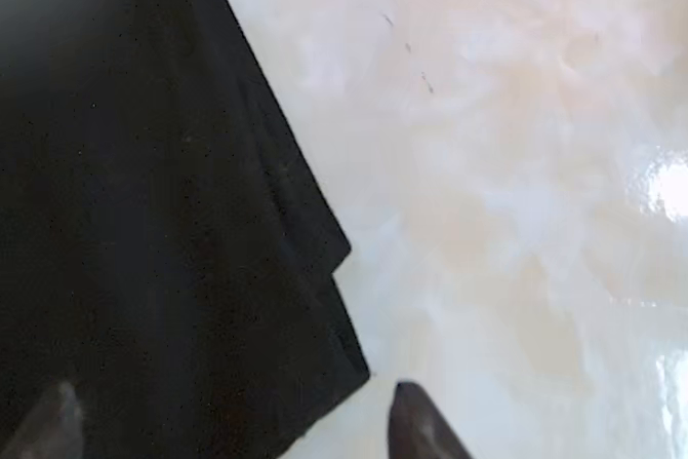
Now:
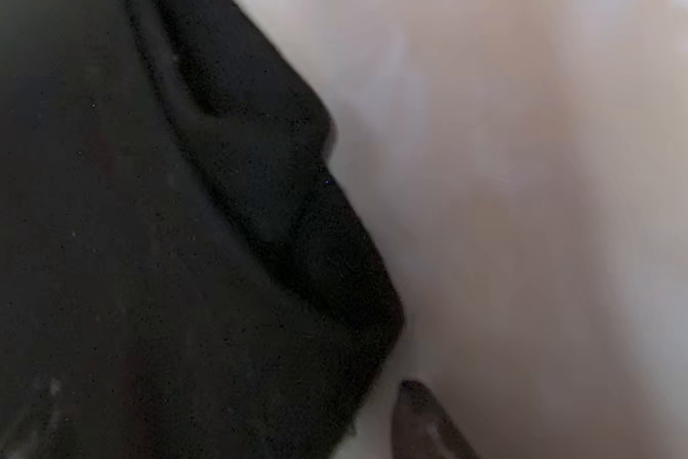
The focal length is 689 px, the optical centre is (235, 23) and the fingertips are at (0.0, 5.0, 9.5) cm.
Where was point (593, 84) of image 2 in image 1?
[494, 285]
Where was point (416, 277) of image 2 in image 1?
[375, 354]
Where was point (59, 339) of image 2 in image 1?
[81, 322]
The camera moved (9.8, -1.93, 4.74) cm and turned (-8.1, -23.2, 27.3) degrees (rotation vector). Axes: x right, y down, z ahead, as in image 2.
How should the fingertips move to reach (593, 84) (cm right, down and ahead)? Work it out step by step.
Match in image 1: (494, 285)
Lens distortion: small
Without the rotation = (494, 285) rotated by (8.1, 23.2, -27.3) degrees = (976, -19)
Disparity in x = 976 − 593 = 383 px
Pixels from centre = 976 − 235 = 741 px
Depth = (focal length × move right − pixels from centre × move ahead) / disparity = (689 × 9.8 − 741 × 4.74) / 383 = (6752.2 − 3512.34) / 383 = 3239.86 / 383 = 8.5 cm
Right of the camera = (x − centre x) × depth / focal length = (593 − 235) × 8.5 / 689 = 4.4 cm
Down from the camera = (y − centre y) × depth / focal length = (84 − 23) × 8.5 / 689 = 0.8 cm
Offset = (right, down, depth) − fingertips = (4.4, 0.8, 8.5) − (0.0, 5.0, 9.5) = (4.4, -4.2, -1.0) cm
Is that point where the fingertips would close? no
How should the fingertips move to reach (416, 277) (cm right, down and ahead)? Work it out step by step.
Match in image 1: (375, 354)
Lens distortion: small
Without the rotation = (375, 354) rotated by (8.1, 23.2, -27.3) degrees = (835, 115)
Disparity in x = 835 − 416 = 419 px
Pixels from centre = 835 − 235 = 600 px
Depth = (focal length × move right − pixels from centre × move ahead) / disparity = (689 × 9.8 − 600 × 4.74) / 419 = (6752.2 − 2844) / 419 = 3908.2 / 419 = 9.3 cm
Right of the camera ≈ 2.5 cm
Down from the camera ≈ 3.2 cm
Offset = (right, down, depth) − fingertips = (2.5, 3.2, 9.3) − (0.0, 5.0, 9.5) = (2.5, -1.8, -0.2) cm
Is that point where the fingertips would close? maybe
